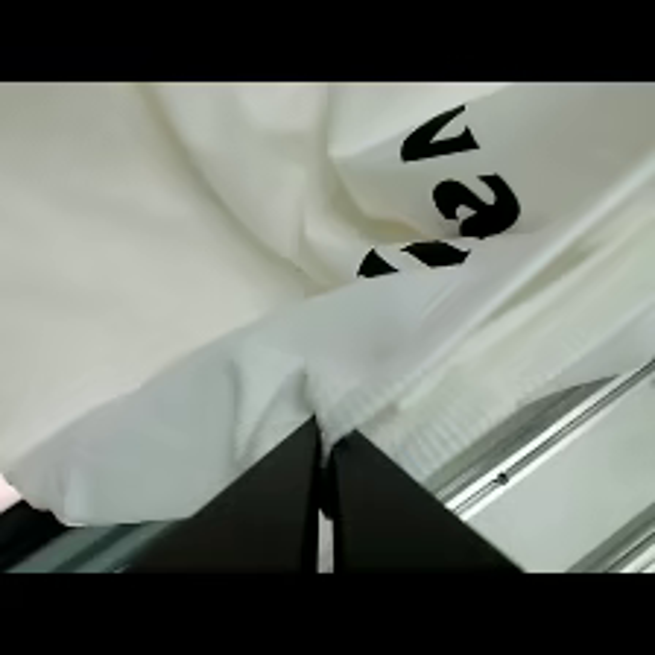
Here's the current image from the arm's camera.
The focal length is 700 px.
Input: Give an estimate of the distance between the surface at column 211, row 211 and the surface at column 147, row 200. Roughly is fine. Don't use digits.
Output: Three centimetres.
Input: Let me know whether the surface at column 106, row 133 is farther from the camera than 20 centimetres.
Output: Yes.
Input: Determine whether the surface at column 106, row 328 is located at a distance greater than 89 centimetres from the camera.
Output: No.
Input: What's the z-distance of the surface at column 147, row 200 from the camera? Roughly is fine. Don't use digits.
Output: Thirty-seven centimetres.
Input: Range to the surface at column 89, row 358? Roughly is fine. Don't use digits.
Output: Thirty-seven centimetres.
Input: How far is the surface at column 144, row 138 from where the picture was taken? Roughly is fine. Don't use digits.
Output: Thirty-six centimetres.
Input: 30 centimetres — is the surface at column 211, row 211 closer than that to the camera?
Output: No.
